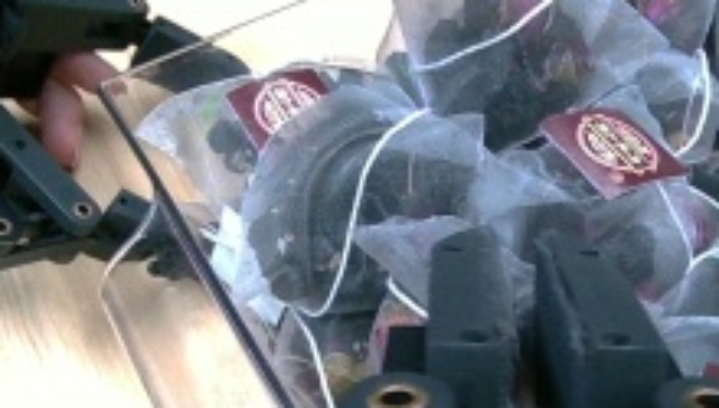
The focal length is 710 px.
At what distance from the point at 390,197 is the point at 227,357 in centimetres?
11.1

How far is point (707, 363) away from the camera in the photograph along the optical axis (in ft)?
0.346

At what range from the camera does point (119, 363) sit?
0.220 m

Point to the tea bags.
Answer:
(678, 184)

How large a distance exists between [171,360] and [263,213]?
107 millimetres

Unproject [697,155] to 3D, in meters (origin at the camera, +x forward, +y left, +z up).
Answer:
(0.134, -0.067, 0.010)

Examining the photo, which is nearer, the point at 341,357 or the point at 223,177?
the point at 341,357

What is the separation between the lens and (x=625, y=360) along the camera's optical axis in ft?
0.232

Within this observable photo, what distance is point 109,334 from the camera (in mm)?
228

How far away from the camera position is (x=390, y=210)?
0.126 metres

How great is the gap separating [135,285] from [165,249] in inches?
0.97

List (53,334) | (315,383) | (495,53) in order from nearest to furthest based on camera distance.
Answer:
(315,383)
(495,53)
(53,334)

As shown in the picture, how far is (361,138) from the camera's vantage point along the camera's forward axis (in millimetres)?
131

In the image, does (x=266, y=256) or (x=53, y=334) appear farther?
(x=53, y=334)

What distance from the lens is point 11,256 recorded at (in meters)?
0.190

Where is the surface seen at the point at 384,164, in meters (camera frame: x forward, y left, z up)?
(0.125, -0.005, 0.007)

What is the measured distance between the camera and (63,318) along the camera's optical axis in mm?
235
